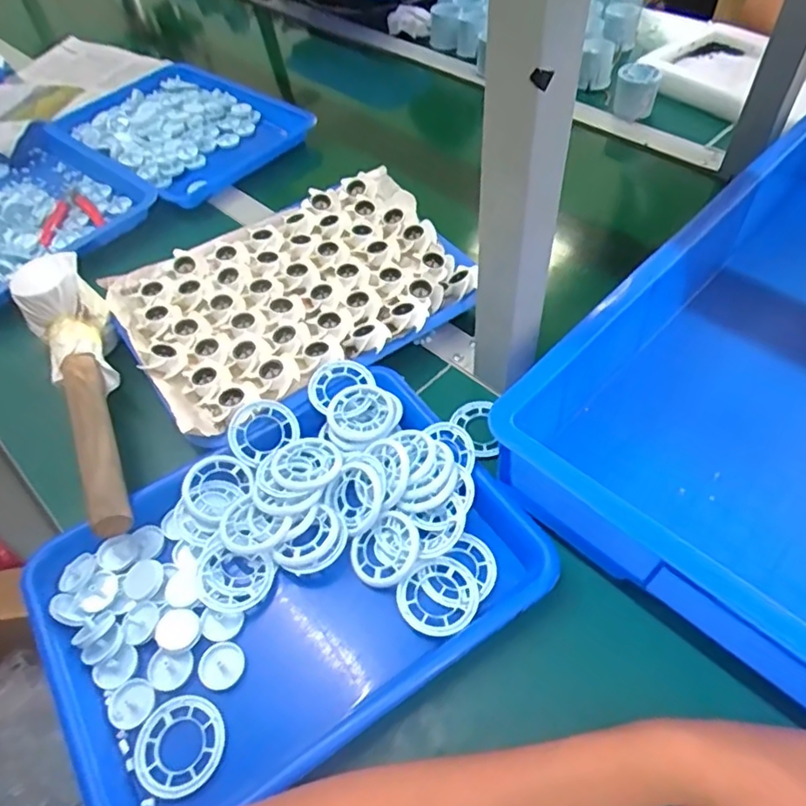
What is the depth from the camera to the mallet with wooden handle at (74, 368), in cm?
52.5
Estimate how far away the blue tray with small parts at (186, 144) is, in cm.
90.3
